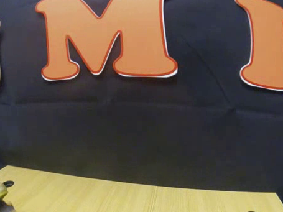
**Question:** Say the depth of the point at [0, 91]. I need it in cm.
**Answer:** ~57.0 centimeters

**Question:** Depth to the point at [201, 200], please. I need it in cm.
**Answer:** ~52.9 centimeters

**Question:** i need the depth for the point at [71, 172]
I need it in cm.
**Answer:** ~63.5 centimeters

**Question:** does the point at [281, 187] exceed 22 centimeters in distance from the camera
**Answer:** Yes

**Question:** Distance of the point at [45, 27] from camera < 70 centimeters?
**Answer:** Yes

